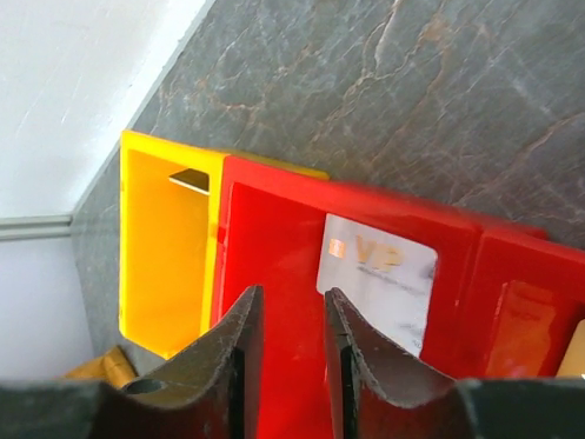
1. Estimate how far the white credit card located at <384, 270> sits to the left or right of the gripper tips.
right by 4.1 cm
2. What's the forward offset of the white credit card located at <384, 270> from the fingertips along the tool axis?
4.2 cm
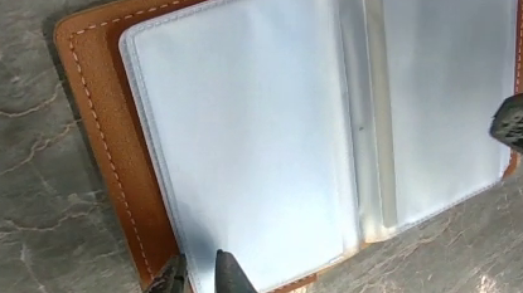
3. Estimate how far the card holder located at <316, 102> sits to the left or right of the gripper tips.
right by 3.5 cm
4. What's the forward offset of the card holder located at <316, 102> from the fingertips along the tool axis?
3.7 cm
